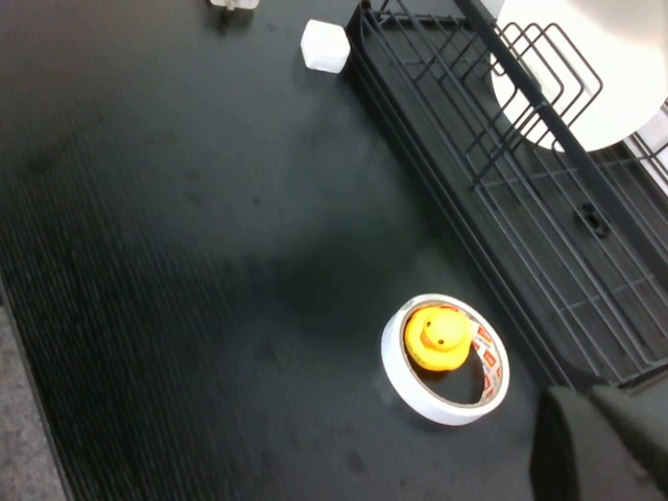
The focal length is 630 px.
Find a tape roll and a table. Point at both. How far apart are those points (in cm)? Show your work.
Tape roll: at (413, 392), depth ≈ 42.9 cm
Table: at (189, 262), depth ≈ 42.1 cm
Difference in the image plane ≈ 17.4 cm
Depth difference = 42.9 − 42.1 = 0.8 cm
Straight-line distance = √(difference in the image plane² + depth difference²) = √(17.4² + 0.8²) = 17.4 cm
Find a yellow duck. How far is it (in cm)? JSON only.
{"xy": [438, 336], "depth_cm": 43.4}
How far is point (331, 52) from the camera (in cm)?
57.9
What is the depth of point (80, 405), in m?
0.347
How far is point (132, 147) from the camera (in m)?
0.452
